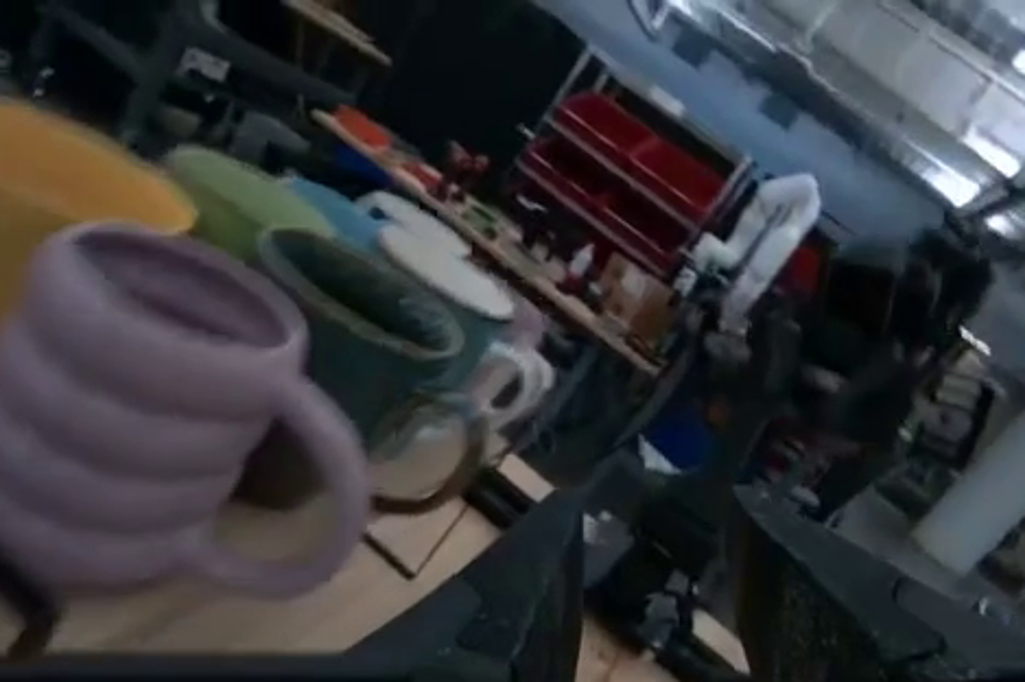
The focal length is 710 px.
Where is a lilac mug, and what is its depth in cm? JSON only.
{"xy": [140, 379], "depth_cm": 21.9}
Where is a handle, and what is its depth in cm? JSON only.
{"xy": [272, 578], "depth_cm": 25.9}
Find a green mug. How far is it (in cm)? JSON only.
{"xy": [387, 357], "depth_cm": 31.6}
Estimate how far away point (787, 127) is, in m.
4.670
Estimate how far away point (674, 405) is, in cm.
293.5
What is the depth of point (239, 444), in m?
0.258
